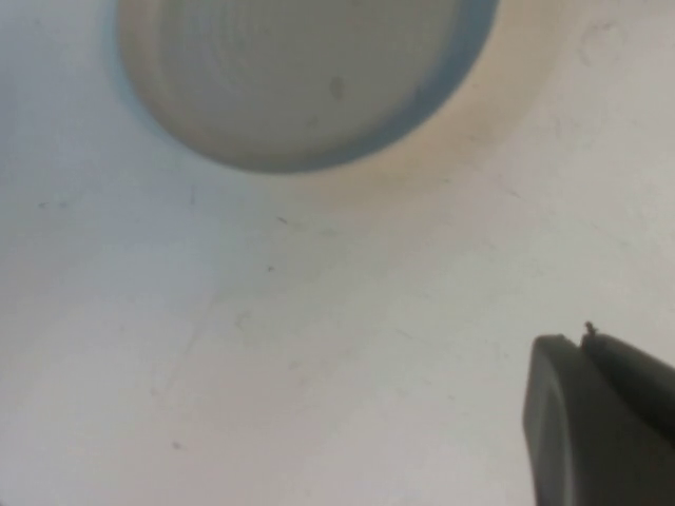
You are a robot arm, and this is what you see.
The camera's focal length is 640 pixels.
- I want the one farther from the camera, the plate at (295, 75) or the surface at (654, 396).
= plate at (295, 75)
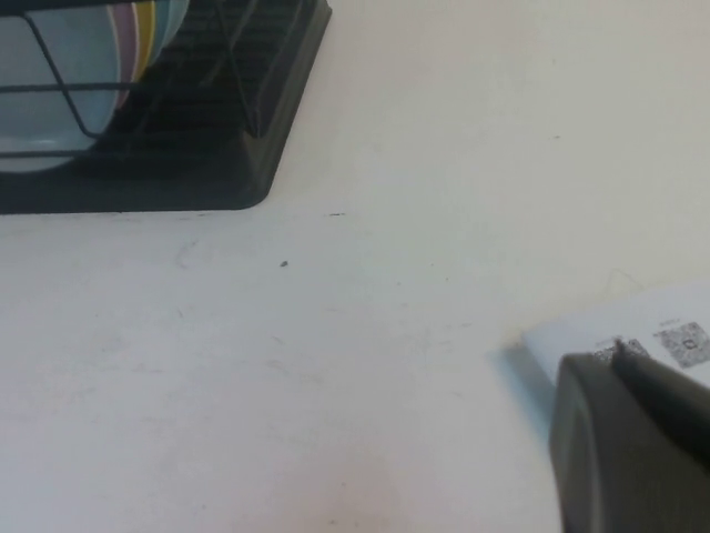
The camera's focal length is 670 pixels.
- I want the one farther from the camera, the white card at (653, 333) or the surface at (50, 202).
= surface at (50, 202)
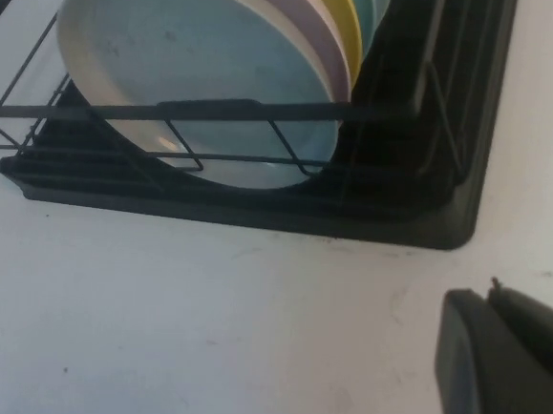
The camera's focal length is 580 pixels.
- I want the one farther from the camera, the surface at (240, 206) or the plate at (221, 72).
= surface at (240, 206)
